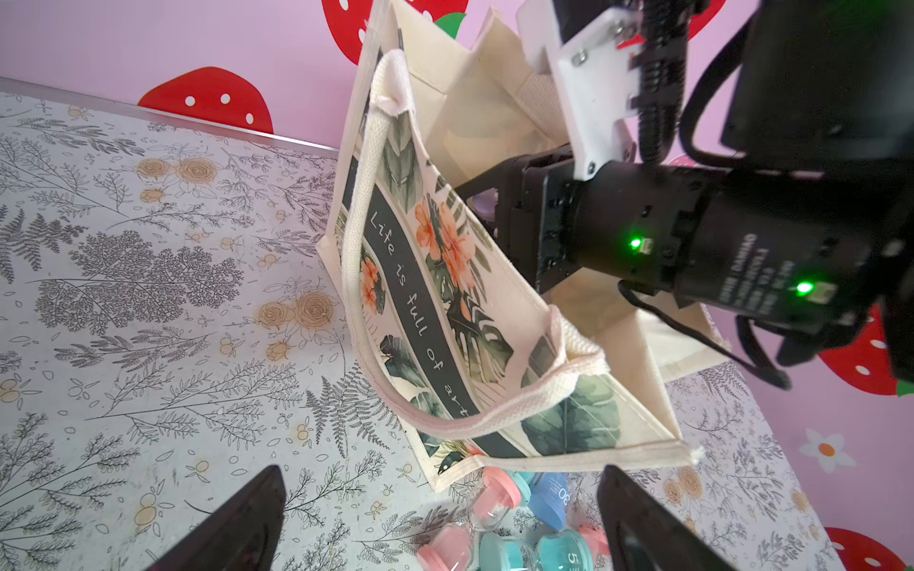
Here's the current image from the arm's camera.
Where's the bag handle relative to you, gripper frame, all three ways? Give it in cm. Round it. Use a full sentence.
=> In the end effector's own frame, reaching the bag handle takes a move of 6 centimeters right, 1 centimeter up and 4 centimeters forward.
